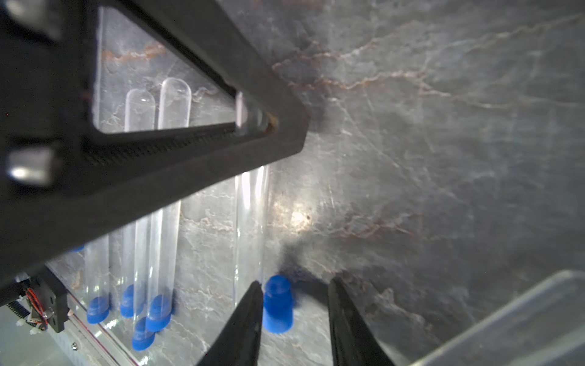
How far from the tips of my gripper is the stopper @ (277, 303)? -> 1.1 centimetres
